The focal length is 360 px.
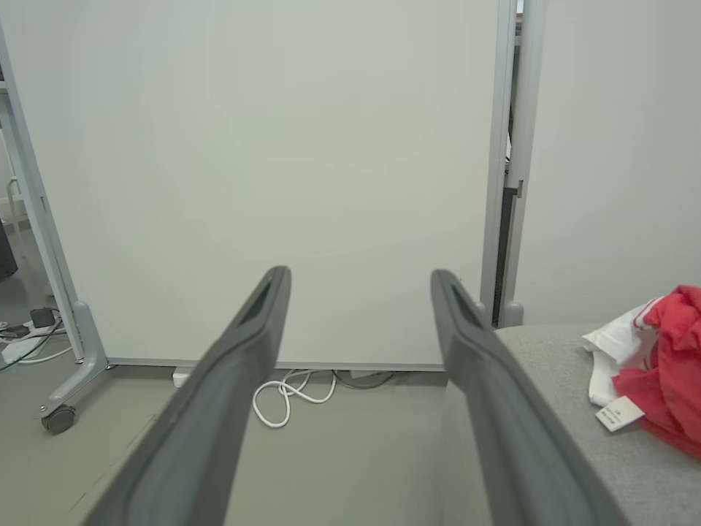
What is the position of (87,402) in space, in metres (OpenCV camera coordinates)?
(-0.666, 0.352, 0.908)

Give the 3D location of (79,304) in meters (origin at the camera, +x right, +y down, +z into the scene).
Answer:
(-0.672, 0.103, 0.897)

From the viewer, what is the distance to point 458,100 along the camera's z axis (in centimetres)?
63.3

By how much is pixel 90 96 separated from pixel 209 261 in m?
0.401

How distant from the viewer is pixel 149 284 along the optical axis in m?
0.858

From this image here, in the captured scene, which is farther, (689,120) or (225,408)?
(689,120)

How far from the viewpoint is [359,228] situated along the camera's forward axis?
743 mm

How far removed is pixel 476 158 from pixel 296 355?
60.0 cm

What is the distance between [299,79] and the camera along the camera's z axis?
65.6 cm

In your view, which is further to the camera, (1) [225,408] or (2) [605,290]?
(2) [605,290]

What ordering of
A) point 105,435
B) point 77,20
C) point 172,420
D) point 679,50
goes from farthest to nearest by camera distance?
point 105,435 > point 77,20 > point 679,50 > point 172,420

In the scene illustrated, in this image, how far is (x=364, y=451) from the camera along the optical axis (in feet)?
2.366

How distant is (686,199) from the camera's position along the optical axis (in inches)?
24.94

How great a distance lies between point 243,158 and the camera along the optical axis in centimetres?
72.1

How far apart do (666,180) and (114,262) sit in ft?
3.844

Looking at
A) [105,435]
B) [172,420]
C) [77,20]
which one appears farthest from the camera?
[105,435]

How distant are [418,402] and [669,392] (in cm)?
63.7

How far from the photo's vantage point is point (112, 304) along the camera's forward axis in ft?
2.931

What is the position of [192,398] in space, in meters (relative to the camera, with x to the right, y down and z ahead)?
(-0.029, 0.025, 0.067)

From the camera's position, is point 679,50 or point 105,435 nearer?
point 679,50

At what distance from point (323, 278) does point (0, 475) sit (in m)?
0.769

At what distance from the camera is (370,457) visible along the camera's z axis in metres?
0.707

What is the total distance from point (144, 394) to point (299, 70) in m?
0.856
